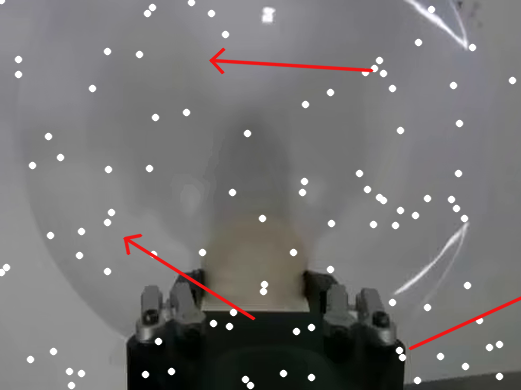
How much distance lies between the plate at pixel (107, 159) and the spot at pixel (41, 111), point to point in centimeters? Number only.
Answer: 4.9
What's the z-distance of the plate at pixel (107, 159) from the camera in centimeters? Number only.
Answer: 23.3
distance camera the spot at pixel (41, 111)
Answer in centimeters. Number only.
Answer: 21.5
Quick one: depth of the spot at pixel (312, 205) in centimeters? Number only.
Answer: 25.9
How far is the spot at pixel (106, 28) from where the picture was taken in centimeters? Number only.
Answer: 22.3
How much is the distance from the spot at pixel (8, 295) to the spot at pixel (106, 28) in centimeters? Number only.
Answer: 19.7
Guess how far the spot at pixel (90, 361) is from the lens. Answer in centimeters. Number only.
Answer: 24.6
